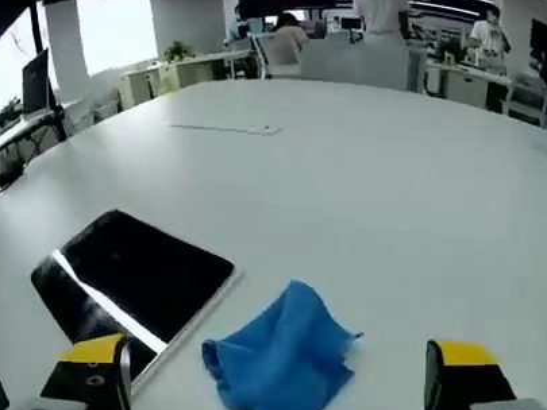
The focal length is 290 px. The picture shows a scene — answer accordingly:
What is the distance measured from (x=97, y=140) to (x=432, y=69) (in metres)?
2.84

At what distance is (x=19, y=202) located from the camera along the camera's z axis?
1.390 ft

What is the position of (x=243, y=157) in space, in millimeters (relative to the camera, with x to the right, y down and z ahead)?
(-49, -81, 472)

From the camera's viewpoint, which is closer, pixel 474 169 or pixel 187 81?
pixel 474 169

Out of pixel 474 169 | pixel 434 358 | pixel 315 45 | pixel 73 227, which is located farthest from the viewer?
pixel 315 45

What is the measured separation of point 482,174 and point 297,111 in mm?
461

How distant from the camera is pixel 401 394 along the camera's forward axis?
0.483ft

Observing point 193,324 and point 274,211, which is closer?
point 193,324

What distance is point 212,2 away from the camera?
488.8 centimetres

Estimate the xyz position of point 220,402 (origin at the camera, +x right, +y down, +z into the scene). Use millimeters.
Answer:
(-34, 132, 154)

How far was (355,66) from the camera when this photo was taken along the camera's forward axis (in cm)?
100.9

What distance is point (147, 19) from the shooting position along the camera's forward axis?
4.22m

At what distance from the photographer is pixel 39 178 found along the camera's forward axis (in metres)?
0.52

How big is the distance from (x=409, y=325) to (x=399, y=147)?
1.195 feet

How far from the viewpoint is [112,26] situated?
3794 mm

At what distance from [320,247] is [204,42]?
6.03 meters

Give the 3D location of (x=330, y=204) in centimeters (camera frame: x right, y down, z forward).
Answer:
(6.8, -0.1, 33.8)

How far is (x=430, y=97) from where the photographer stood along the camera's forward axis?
33.21 inches

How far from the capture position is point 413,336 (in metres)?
0.18

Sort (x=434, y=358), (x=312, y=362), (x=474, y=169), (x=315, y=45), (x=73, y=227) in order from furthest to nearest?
(x=315, y=45)
(x=474, y=169)
(x=73, y=227)
(x=312, y=362)
(x=434, y=358)

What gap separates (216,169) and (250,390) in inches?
13.80

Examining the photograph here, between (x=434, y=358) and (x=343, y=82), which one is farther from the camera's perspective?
(x=343, y=82)

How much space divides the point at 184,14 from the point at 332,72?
5231mm
